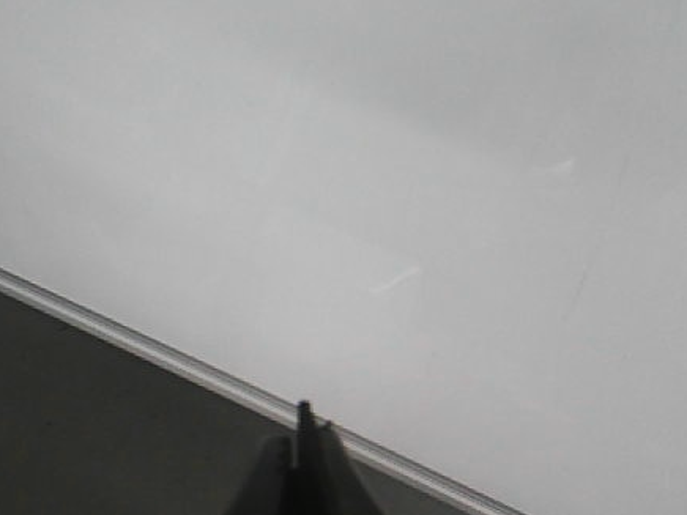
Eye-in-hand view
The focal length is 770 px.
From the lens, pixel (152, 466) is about 44.0 inches away.
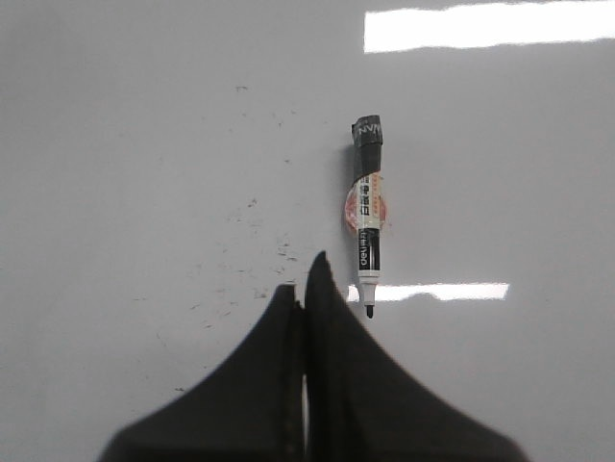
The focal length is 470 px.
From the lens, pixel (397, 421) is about 2.5 inches away.
